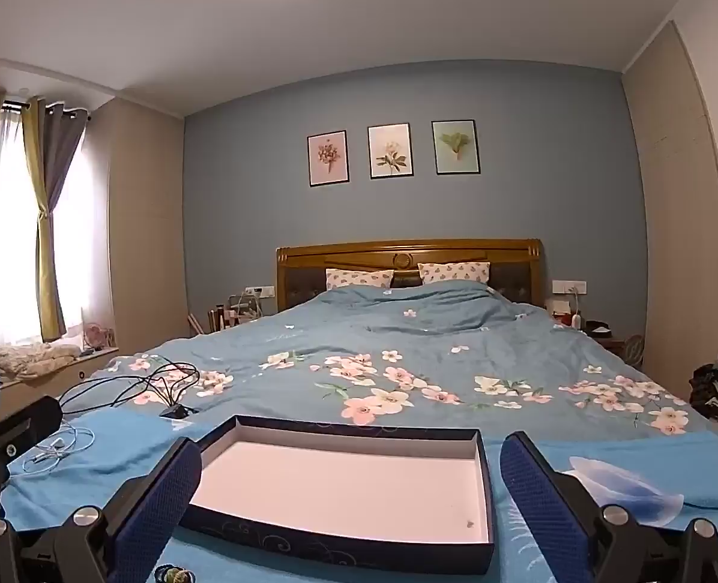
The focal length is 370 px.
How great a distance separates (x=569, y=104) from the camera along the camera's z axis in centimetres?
206.7

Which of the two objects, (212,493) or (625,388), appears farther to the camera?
(625,388)

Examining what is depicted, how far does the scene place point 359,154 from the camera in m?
2.48

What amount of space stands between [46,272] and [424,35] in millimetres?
2950

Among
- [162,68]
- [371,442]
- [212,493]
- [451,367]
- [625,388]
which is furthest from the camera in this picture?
[162,68]

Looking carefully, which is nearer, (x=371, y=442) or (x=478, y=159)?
(x=371, y=442)

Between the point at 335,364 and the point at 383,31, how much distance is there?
214.9 centimetres

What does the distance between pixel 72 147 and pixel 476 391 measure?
9.850 feet

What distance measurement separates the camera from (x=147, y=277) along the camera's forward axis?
2.50m

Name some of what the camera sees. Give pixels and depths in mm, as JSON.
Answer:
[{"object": "white floor", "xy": [347, 486], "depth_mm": 320}]

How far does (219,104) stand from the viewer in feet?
8.99

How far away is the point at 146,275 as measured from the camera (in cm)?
248.1

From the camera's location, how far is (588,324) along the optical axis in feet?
6.97

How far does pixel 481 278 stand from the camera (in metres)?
2.11

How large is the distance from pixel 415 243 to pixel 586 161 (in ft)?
4.50

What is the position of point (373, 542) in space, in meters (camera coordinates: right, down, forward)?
(0.011, 0.165, 0.203)

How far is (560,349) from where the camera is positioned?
1.09 m

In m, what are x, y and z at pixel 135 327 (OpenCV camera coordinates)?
(-1.647, 0.226, 2.366)
